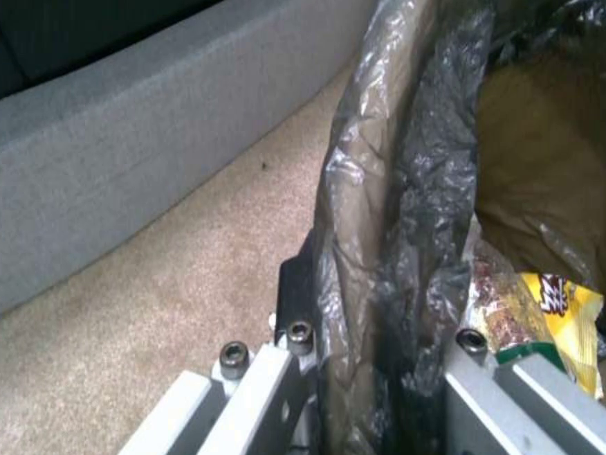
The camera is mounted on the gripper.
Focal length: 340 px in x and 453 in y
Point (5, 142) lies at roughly 29.7 centimetres from the camera.
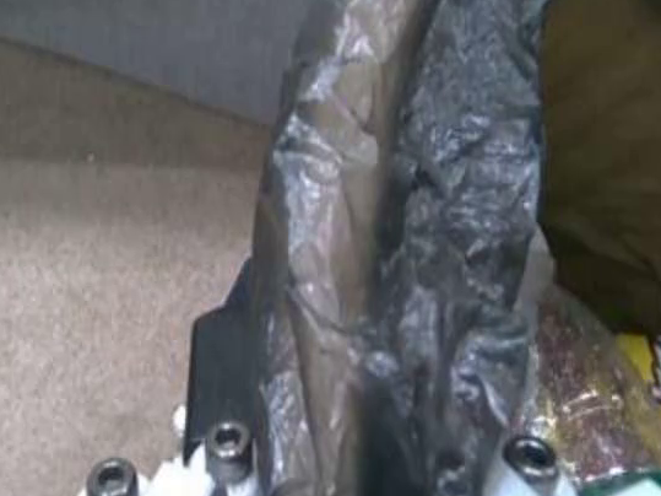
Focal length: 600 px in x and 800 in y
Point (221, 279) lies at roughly 51.9 centimetres from the camera.
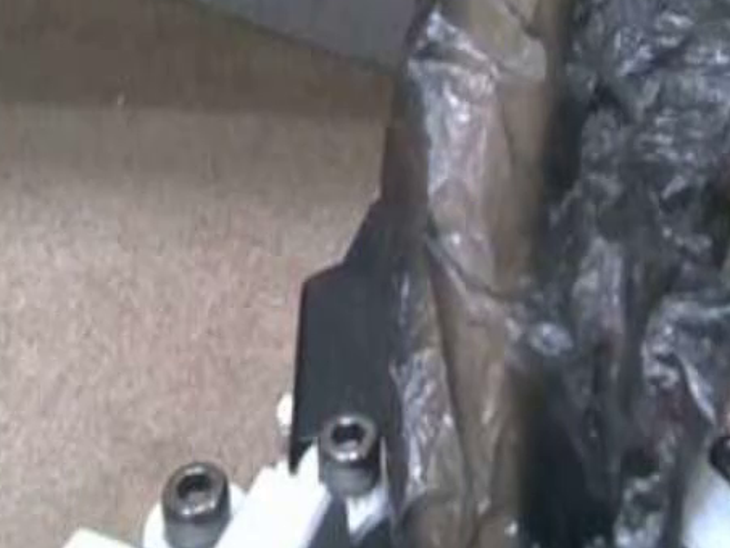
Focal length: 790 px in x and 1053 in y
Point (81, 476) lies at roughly 44.8 centimetres from the camera.
